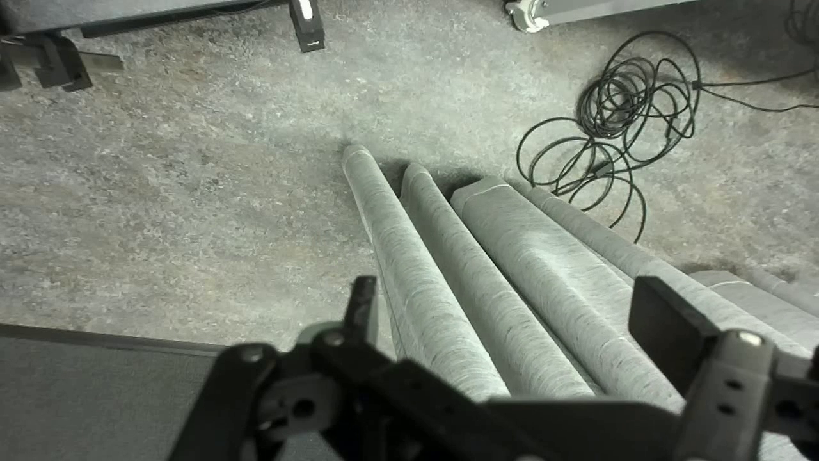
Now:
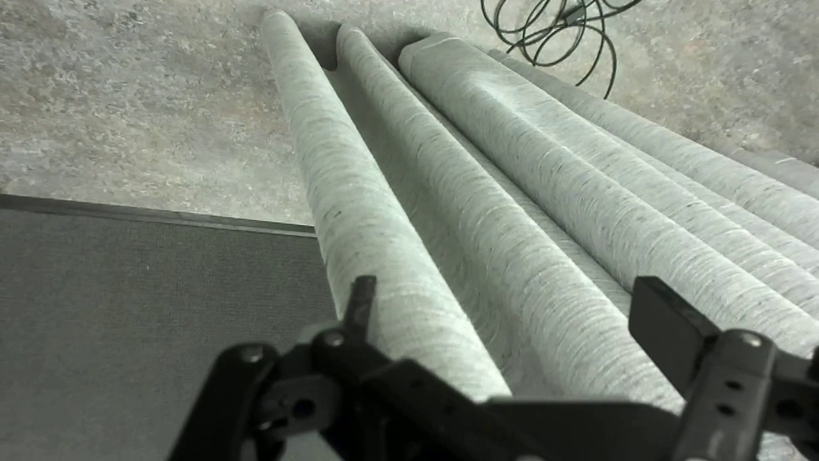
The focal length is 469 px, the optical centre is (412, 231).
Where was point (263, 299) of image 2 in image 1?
hidden
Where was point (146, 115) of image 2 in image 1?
[216, 262]
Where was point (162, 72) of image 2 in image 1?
[234, 225]
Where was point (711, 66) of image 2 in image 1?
[739, 208]
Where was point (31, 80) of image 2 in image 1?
[124, 235]
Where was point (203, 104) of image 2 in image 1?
[266, 251]
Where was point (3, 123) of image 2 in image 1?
[94, 271]
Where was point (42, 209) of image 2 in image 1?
[113, 345]
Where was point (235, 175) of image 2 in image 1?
[288, 312]
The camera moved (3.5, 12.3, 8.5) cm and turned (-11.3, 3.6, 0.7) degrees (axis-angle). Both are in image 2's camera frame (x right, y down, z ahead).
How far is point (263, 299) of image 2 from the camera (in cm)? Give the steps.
In image 1: hidden, so can't triangulate
Estimated depth ≈ 146.8 cm
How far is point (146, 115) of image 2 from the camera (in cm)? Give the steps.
In image 1: (216, 262)
Lens distortion: small
Corrected for the turn = (216, 262) rotated by (11.3, -3.6, -0.7) degrees = (179, 171)
Shift in y = 171 − 115 = 56 px
Pixels from centre = 171 − 231 = -60 px
Depth = (focal length × move down − pixels from centre × move ahead) / shift = (469 × 12.3 − (-60) × 8.5) / 56 = (5768.7 − (-510)) / 56 = 6278.7 / 56 = 112.1 cm
